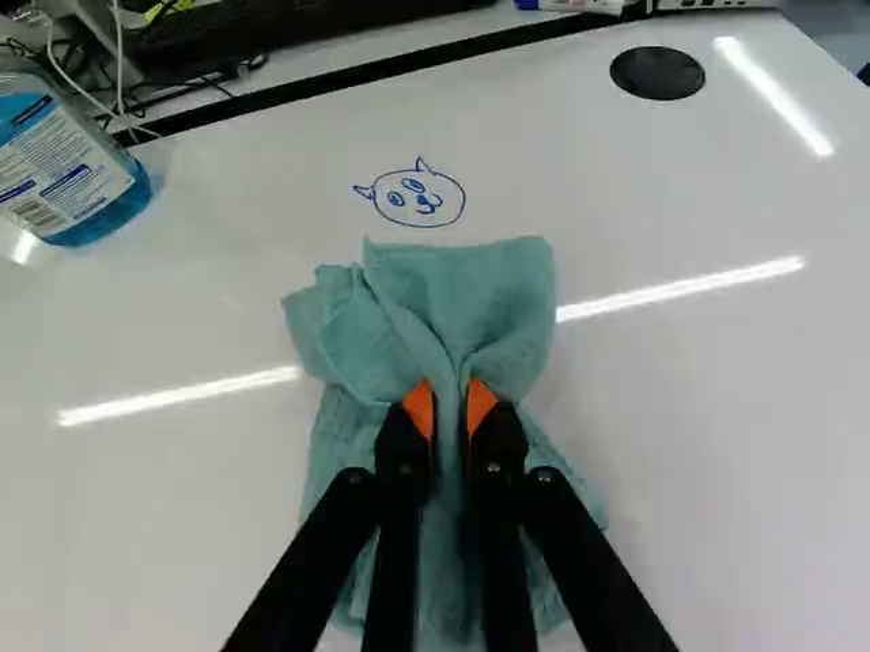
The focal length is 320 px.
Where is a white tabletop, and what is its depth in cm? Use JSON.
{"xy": [721, 406], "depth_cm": 19.7}
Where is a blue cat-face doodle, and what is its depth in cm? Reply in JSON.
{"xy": [418, 200], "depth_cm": 28.4}
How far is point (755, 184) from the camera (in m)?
0.26
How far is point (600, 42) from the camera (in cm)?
34.5
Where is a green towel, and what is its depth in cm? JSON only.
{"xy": [457, 292], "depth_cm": 17.7}
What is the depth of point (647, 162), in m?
0.28
